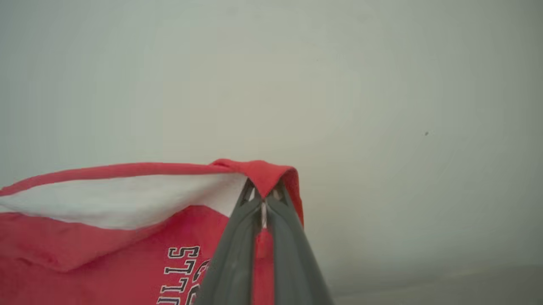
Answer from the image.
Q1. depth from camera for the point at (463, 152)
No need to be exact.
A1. About 378 mm

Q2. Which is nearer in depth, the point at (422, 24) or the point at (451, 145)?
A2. The point at (422, 24)

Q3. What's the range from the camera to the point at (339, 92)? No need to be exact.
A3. About 381 mm

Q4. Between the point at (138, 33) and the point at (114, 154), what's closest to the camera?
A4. The point at (138, 33)

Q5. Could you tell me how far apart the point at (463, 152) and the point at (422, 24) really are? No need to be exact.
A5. About 241 mm

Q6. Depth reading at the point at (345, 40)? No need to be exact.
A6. About 349 mm

